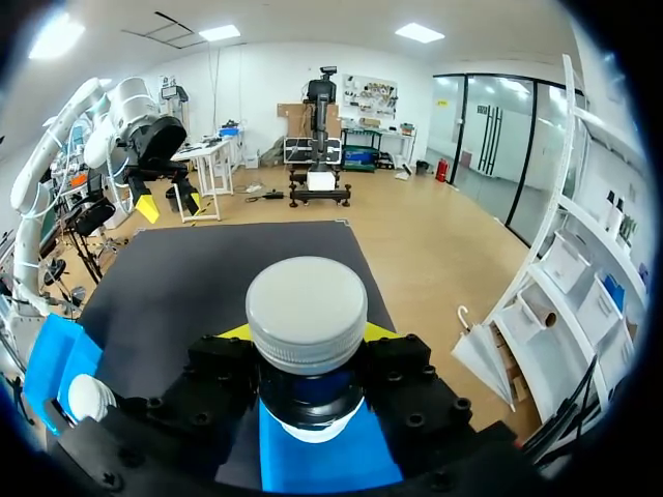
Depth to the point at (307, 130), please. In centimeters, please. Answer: 337.9
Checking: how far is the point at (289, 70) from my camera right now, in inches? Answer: 118.0
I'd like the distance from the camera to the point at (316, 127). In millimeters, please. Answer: 2111
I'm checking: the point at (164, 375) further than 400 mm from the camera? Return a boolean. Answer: false
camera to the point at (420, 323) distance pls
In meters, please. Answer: 1.204
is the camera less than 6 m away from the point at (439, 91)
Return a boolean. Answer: true
